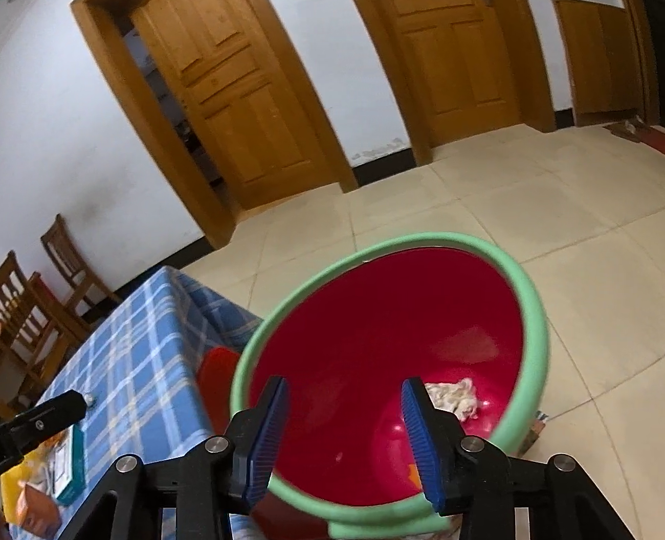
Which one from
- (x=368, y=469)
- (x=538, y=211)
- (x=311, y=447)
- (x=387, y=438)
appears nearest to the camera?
(x=311, y=447)

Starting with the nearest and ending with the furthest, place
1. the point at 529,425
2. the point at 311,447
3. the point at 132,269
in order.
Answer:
the point at 529,425
the point at 311,447
the point at 132,269

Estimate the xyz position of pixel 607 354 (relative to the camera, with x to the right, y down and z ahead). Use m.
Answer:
(0.672, 0.186, 0.533)

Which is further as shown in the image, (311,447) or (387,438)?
(387,438)

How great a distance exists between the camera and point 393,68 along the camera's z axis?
4.417 feet

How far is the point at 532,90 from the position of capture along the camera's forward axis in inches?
55.29

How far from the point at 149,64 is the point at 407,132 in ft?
5.979

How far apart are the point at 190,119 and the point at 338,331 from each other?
2064 mm

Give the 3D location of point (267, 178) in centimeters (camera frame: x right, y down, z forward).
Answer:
(-43.0, -61.0, 201.7)

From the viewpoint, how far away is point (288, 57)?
4.264 ft

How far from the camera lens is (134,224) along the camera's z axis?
1788 millimetres

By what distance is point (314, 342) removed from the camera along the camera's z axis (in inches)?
12.63

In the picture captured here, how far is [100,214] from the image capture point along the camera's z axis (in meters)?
1.705

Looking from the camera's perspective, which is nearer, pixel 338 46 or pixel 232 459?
pixel 232 459

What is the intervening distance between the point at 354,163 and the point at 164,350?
154.8 centimetres

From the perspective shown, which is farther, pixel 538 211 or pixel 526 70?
pixel 526 70

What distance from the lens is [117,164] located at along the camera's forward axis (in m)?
1.533

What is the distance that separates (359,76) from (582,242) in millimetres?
1242

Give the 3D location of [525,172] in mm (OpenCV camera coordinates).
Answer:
(900, -489, 1249)

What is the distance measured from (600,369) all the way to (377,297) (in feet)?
2.123

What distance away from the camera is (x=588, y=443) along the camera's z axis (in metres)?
0.422

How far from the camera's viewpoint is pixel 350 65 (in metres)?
1.333

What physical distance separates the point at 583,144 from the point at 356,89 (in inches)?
50.52
